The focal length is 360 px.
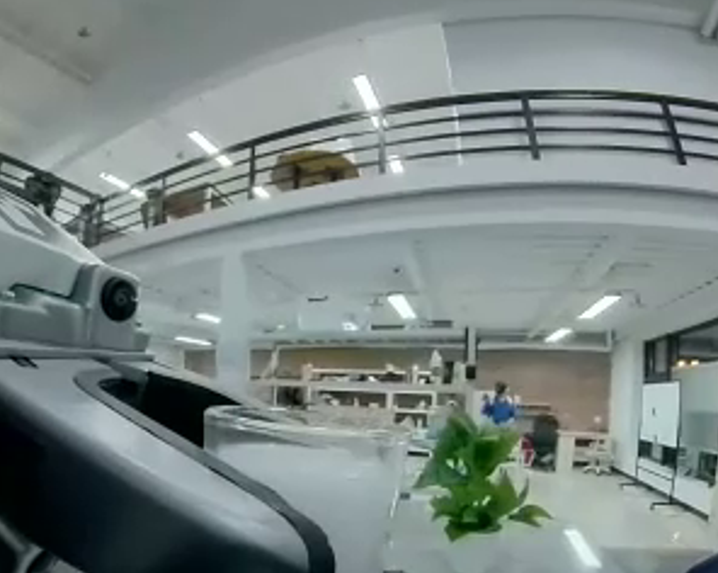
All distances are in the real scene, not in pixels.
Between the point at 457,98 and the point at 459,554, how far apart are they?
3.566 m

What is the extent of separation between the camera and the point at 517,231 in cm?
296.0

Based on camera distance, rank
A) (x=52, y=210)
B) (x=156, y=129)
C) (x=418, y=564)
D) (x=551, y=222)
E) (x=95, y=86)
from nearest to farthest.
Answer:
(x=418, y=564), (x=551, y=222), (x=52, y=210), (x=95, y=86), (x=156, y=129)

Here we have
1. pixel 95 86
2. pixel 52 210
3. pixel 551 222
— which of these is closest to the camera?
pixel 551 222

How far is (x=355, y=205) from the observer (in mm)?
3157

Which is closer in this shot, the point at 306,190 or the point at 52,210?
the point at 306,190

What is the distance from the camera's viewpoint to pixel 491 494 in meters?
0.607

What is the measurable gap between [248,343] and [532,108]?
10.864 feet

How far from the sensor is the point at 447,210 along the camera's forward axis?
2942 millimetres

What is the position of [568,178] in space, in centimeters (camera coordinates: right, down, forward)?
(153.0, -83.9, 267.3)

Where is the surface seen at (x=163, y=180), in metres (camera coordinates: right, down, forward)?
(-2.331, -1.417, 4.243)

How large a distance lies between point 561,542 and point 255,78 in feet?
20.274

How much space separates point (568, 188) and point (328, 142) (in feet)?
7.183

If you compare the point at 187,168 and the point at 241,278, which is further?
the point at 187,168

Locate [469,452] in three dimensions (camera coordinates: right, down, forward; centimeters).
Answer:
(18.8, 25.9, 55.4)

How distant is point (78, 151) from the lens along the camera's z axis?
16.642ft

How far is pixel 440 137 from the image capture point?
332.7 centimetres

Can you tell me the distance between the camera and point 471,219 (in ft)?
9.434

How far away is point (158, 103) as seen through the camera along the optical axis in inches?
182.34

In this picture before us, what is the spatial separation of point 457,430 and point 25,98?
312.75 inches

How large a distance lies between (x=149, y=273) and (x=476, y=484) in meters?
4.101

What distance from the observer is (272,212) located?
3276mm
